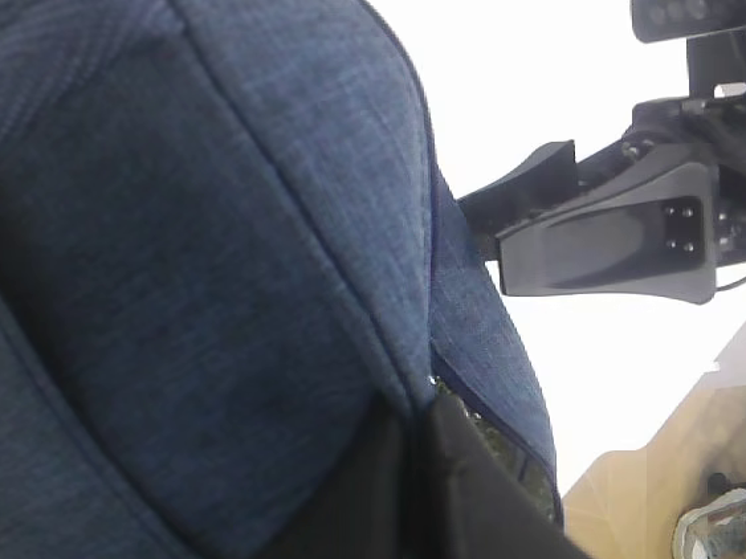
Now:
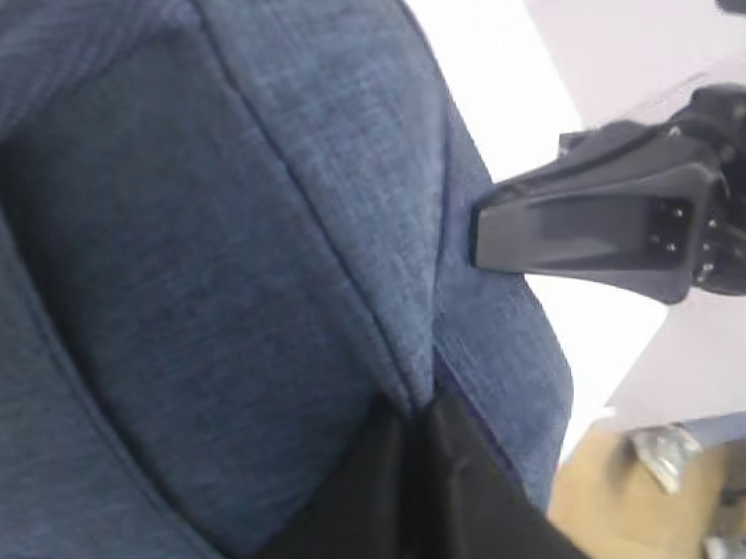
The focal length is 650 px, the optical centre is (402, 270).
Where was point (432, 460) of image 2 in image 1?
on the gripper
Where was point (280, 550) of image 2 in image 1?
on the gripper
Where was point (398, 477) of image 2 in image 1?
on the gripper
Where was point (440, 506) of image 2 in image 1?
on the gripper
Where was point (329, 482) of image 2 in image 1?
on the gripper
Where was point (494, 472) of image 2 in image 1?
on the gripper
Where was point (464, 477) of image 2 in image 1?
on the gripper
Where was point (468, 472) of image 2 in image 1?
on the gripper
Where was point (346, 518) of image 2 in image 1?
on the gripper
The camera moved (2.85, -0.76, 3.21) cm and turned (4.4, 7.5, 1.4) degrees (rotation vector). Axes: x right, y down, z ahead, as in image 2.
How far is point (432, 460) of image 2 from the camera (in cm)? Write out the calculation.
Same point in image 1: it moves with the camera, so can't triangulate
Depth ≈ 9.3 cm
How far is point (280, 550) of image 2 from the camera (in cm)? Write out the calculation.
Same point in image 1: it moves with the camera, so can't triangulate
Depth ≈ 7.1 cm
